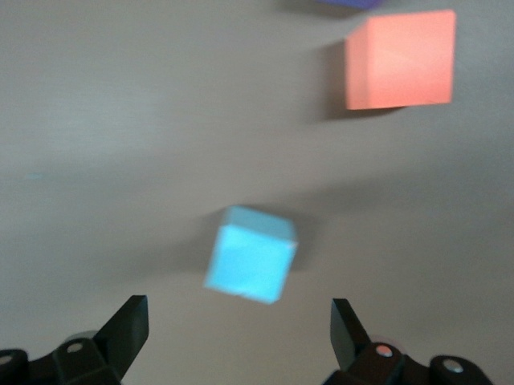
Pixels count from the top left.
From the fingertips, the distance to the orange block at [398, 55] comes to 8.2 inches.
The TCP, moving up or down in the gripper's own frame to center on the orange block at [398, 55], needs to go 6.3 inches up.
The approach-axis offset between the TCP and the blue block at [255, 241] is 4.0 inches.
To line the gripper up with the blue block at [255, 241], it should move 0.3 inches right and 0.6 inches up.
